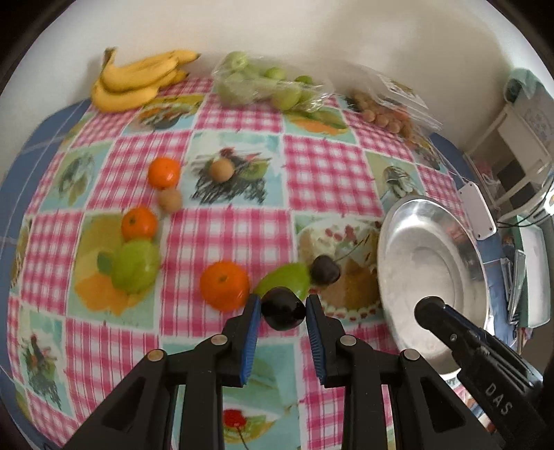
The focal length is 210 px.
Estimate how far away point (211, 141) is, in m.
0.240
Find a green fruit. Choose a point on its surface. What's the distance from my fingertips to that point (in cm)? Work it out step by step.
Where the fingertips would meet: at (280, 298), depth ≈ 13.1 cm
Green fruit: at (293, 275), depth ≈ 16.5 cm
Forward = object depth - fingertip depth = 16.5 - 13.1 = 3.4 cm
Right of the fingertips ≈ 1.0 cm
Down from the fingertips ≈ -1.0 cm
Distance = sqrt(forward^2 + right^2 + down^2) = sqrt(3.4^2 + 1.0^2 + (-1.0)^2) = 3.7 cm
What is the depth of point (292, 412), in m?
0.142
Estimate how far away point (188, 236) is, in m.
0.190
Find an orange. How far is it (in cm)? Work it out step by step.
Pixel: (224, 281)
Opposite edges: (199, 286), (249, 286)
Size in the image = 249 - 199 = 50 px
Physical size ≈ 3.8 cm
Distance from the camera = focal length * physical size / size in the image = 210 * 3.8 / 50 = 16.0 cm
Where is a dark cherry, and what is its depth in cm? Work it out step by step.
Pixel: (283, 311)
Opposite edges: (267, 292), (296, 326)
Size in the image = sqrt((296 - 267)^2 + (326 - 292)^2) = 45 px
Physical size ≈ 2.8 cm
Distance from the camera = focal length * physical size / size in the image = 210 * 2.8 / 45 = 13.1 cm
